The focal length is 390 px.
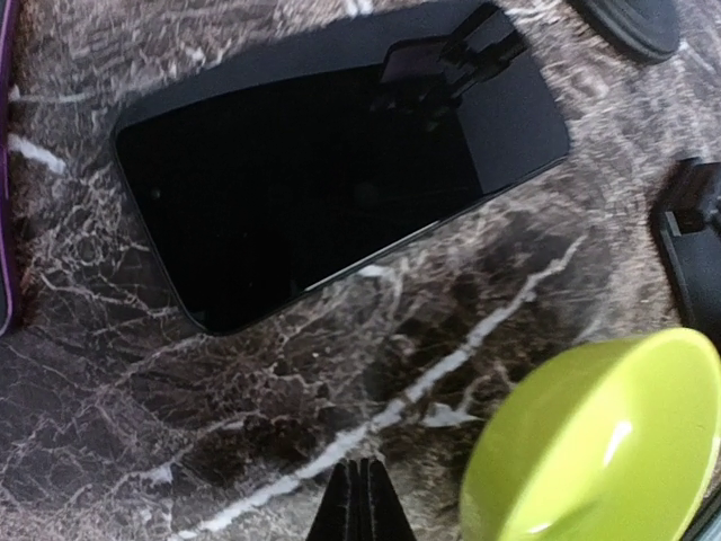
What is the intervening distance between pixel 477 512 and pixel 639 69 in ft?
0.71

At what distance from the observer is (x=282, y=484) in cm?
11.0

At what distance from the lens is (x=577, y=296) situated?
5.21 inches

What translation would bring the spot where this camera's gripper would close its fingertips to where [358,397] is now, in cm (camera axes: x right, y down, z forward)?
(0.0, -1.6, 2.2)

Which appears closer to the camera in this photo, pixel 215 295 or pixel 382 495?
pixel 382 495

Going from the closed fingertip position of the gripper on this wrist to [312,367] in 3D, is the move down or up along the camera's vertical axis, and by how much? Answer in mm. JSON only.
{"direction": "up", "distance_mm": 26}

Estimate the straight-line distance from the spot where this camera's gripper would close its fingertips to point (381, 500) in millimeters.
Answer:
23

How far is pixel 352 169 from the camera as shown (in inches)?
4.32

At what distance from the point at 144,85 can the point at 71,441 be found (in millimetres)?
117

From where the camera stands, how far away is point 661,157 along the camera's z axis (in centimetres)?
14.6

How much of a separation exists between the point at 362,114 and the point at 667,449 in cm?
17.3

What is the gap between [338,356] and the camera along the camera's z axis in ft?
0.37

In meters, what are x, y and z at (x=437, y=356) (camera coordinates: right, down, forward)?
(0.028, 0.027, 0.120)

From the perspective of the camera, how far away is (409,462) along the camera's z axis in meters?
0.12

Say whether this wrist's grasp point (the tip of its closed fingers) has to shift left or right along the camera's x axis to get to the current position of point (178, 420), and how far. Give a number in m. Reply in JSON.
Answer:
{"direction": "left", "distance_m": 0.055}

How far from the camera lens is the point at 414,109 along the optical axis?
0.372 feet

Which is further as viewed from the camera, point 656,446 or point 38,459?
point 656,446

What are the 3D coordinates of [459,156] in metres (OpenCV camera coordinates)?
(0.035, -0.037, 0.117)

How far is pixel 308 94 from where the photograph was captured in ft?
0.35

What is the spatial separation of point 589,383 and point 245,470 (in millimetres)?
101

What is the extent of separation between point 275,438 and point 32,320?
0.09 metres

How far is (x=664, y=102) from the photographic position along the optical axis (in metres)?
0.15

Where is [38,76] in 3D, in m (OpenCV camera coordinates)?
(-0.107, -0.067, 0.091)

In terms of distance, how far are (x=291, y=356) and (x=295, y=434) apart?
2.5 centimetres

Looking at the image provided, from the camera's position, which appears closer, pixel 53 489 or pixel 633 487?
pixel 53 489
